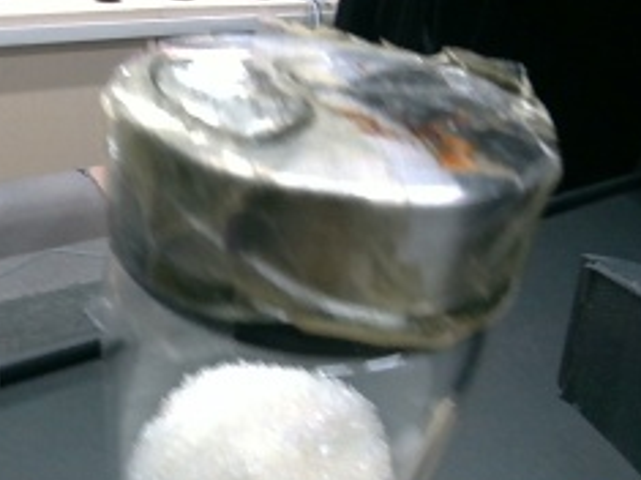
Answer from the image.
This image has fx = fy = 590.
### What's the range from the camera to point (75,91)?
1402 millimeters

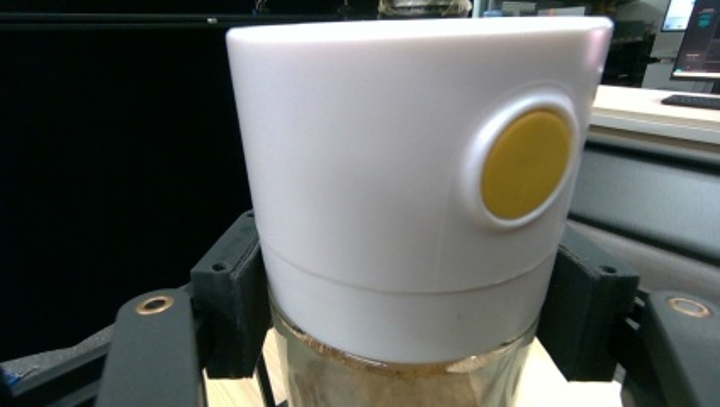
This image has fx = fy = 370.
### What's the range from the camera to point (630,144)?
1298 millimeters

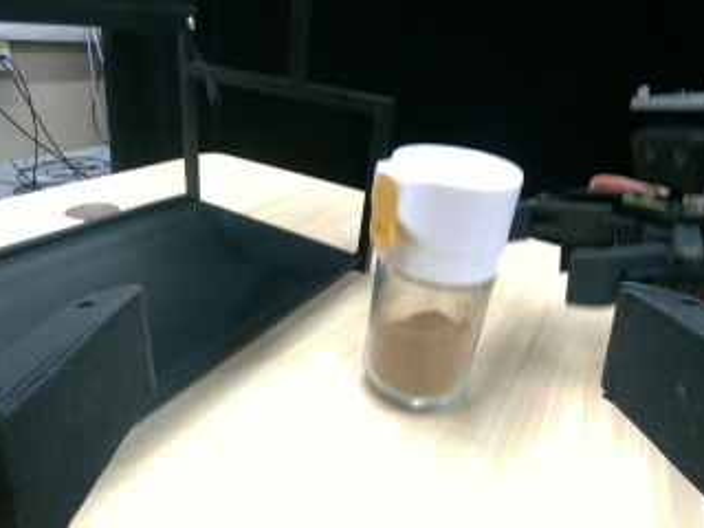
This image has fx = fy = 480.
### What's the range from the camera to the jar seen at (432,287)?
208 millimeters

